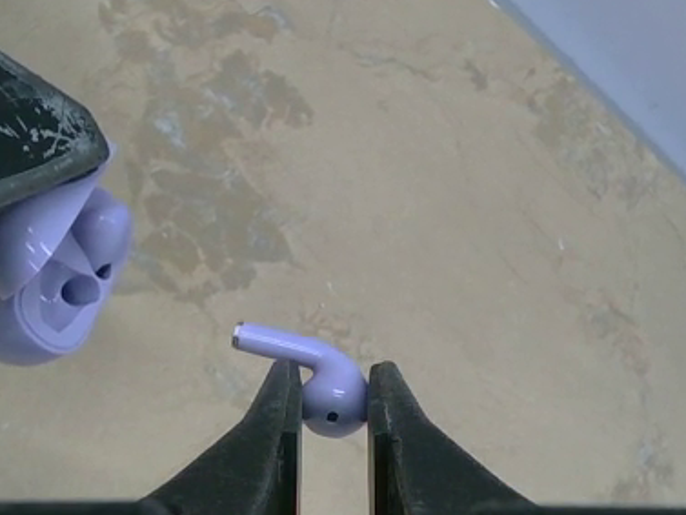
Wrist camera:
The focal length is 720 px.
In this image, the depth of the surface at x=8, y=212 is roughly 13.7 cm.
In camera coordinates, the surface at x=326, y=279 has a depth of 40.3 cm.
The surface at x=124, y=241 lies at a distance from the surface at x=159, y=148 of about 20.1 cm.
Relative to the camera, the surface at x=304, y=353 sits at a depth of 14.5 cm.
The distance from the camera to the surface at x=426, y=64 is 48.4 cm.
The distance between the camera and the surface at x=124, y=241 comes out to 17.3 cm.
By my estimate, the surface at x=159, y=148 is 36.3 cm from the camera.
